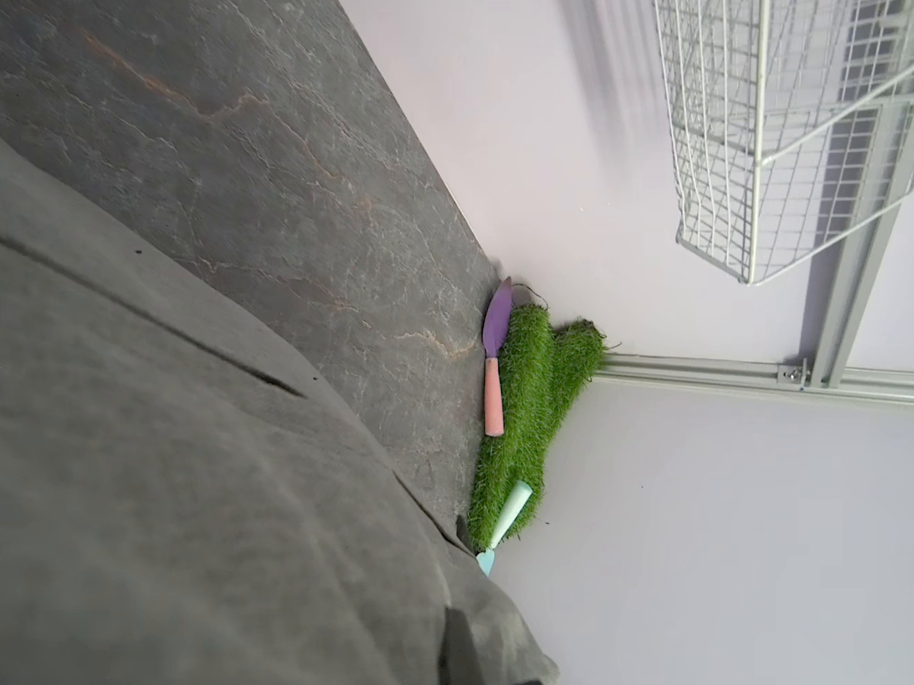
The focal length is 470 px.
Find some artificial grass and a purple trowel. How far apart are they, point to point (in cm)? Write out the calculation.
Artificial grass: at (549, 361), depth ≈ 74.3 cm
Purple trowel: at (498, 312), depth ≈ 66.6 cm
Gap in the image plane ≈ 11.5 cm
Depth gap = 74.3 - 66.6 = 7.7 cm
Distance = √(gap in the image plane² + depth gap²) = √(11.5² + 7.7²) = 13.8 cm
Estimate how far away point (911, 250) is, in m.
0.439
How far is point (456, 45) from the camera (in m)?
0.423
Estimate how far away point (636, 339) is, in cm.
74.8
